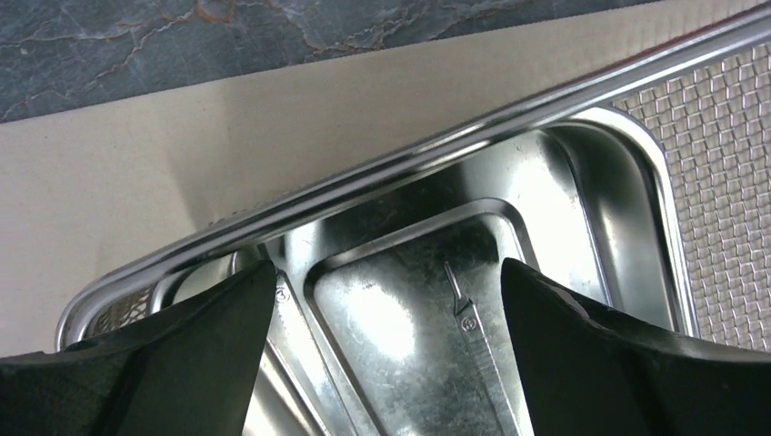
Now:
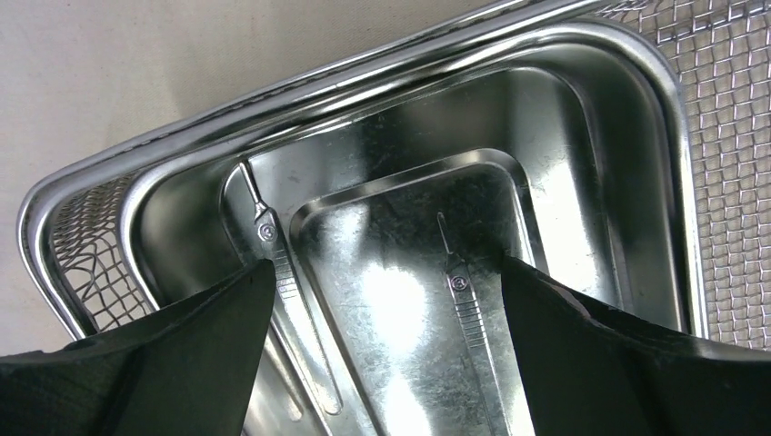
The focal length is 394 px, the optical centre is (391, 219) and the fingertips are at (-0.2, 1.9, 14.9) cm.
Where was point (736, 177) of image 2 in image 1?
[714, 209]
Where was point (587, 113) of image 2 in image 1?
[575, 161]
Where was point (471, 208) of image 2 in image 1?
[476, 253]
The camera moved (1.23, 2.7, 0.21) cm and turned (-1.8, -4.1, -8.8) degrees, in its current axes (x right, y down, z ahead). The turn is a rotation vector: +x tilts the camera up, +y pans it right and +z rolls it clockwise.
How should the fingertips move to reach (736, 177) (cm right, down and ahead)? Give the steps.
Same point in image 1: (714, 209)
Lens distortion: small
Corrected for the turn = (714, 209) rotated by (1.8, 4.1, 8.8) degrees = (762, 251)
Disparity in y = 251 − 177 = 74 px
Pixels from centre = 251 − 219 = 32 px
Depth = (focal length × move down − pixels from centre × move ahead) / disparity = (394 × 2.7 − 32 × 0.21) / 74 = (1063.8 − 6.72) / 74 = 1057.08 / 74 = 14.3 cm
Right of the camera ≈ 12.7 cm
Down from the camera ≈ -1.5 cm
From the fingertips = (right, down, depth) − fingertips = (12.7, -1.5, 14.3) − (-0.2, 1.9, 14.9) = (12.9, -3.4, -0.6) cm
Between the fingers? no
